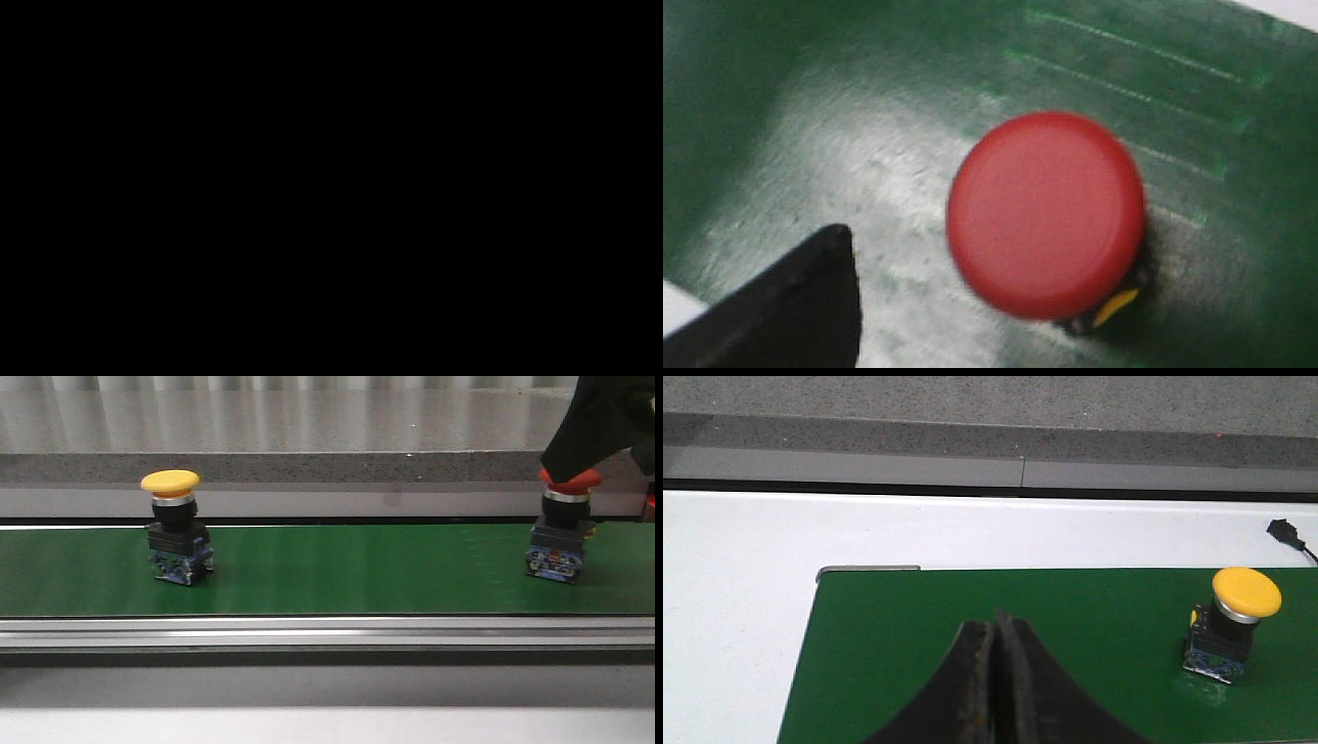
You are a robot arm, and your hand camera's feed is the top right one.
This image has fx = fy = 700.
- tool tip to the red mushroom-head push button at [1046, 212]: 2.7 centimetres
- claw alignment to the green conveyor belt at [808, 12]: left 9.7 centimetres; up 0.9 centimetres
- fingertip plane to the green conveyor belt at [808, 12]: 13.1 centimetres
